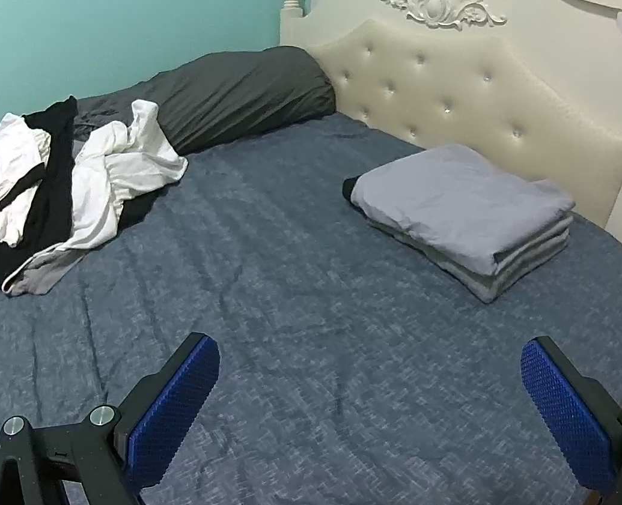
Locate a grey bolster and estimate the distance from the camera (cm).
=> (224, 98), 96.1 cm
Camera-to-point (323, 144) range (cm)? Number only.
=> 98.7
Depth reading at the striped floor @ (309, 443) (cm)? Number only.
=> Not in the image
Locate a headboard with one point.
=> (476, 98)
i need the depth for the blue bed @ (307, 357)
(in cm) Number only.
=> 46.8
